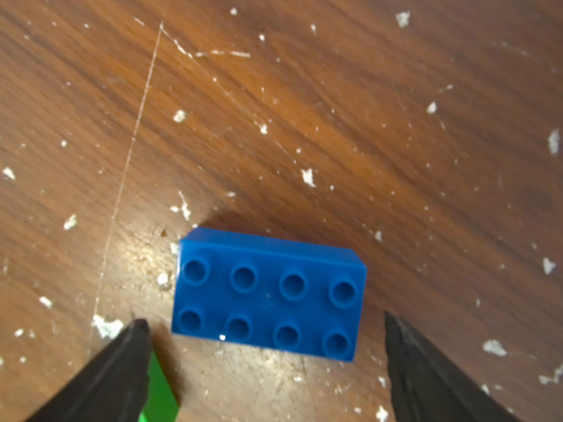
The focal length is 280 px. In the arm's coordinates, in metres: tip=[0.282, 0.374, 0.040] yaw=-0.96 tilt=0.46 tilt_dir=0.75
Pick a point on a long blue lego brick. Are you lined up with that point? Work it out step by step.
Long blue lego brick: pixel (263, 292)
Where the gripper would land: (260, 337)
Offset right in the image ~ 0.001 m
Offset up in the image ~ 0.015 m
Image right, in the arm's axes = (cos(yaw), sin(yaw)) = (cos(-0.96), sin(-0.96)) = (0.574, -0.819)
Image up, in the arm's axes = (-sin(yaw), cos(yaw)) = (0.819, 0.574)
Move = offset right * image right + offset up * image up = 0.001 * (0.574, -0.819) + 0.015 * (0.819, 0.574) = (0.013, 0.008) m
Target = tip + move = (0.282, 0.374) + (0.013, 0.008) = (0.295, 0.382) m
Length of the move = sqrt(0.013**2 + 0.008**2) = 0.015 m
Lined up (within 0.02 m)? 0.015 < 0.02, so yes
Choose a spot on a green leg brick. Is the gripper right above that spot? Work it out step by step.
Green leg brick: pixel (164, 408)
Where the gripper would land: (260, 337)
Offset right in the image ~ -0.038 m
Offset up in the image ~ -0.033 m
Image right, in the arm's axes = (cos(yaw), sin(yaw)) = (cos(-0.96), sin(-0.96)) = (0.574, -0.819)
Image up, in the arm's axes = (-sin(yaw), cos(yaw)) = (0.819, 0.574)
Move = offset right * image right + offset up * image up = -0.038 * (0.574, -0.819) + (-0.033) * (0.819, 0.574) = (-0.049, 0.012) m
Target = tip + move = (0.282, 0.374) + (-0.049, 0.012) = (0.233, 0.386) m
Length of the move = sqrt((-0.049)**2 + 0.012**2) = 0.050 m
Lined up (within 0.02 m)? 0.050 >= 0.02, so no
